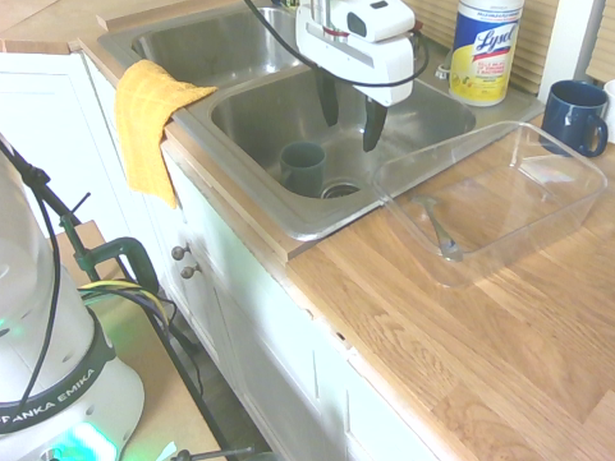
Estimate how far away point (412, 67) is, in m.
0.57
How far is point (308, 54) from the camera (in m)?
0.68
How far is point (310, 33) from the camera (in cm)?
66.0
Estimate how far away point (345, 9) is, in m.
0.55
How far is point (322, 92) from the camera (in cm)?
70.5
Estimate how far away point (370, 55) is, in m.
0.57
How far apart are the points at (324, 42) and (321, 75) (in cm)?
6.1
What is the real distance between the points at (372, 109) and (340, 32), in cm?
9.9
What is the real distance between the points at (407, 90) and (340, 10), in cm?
11.5
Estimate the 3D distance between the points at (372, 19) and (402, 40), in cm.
4.4
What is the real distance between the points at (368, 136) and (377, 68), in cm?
11.0
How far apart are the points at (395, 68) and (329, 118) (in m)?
0.19
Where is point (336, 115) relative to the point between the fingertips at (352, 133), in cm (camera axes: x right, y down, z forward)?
-2.2, -2.7, 2.2
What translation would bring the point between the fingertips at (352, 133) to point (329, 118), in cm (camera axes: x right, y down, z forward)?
-3.3, -2.2, 1.5
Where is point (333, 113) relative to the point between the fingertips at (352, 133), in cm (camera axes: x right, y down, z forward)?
-2.8, -3.0, 1.5
